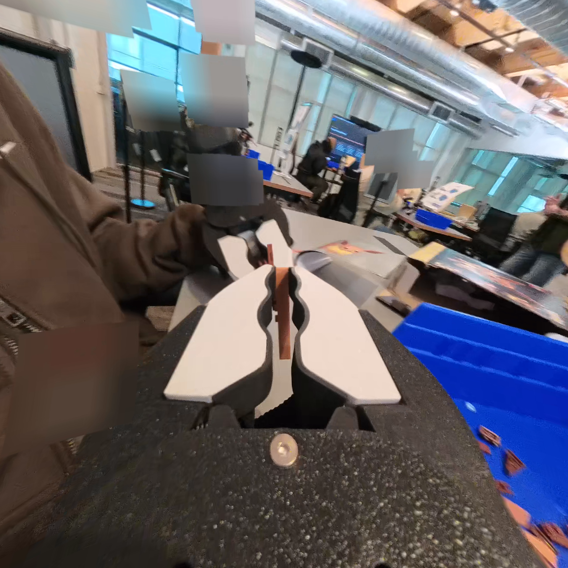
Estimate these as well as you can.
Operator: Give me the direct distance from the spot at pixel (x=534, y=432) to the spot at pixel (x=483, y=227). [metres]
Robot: 4.117 metres
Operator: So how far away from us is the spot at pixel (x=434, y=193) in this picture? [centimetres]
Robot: 277.9 centimetres
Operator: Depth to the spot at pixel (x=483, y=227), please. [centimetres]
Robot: 336.0 centimetres
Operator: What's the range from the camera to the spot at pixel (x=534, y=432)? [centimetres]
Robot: 26.3 centimetres
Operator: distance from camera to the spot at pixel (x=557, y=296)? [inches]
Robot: 20.0 inches
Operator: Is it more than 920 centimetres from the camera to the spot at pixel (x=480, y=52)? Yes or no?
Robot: No
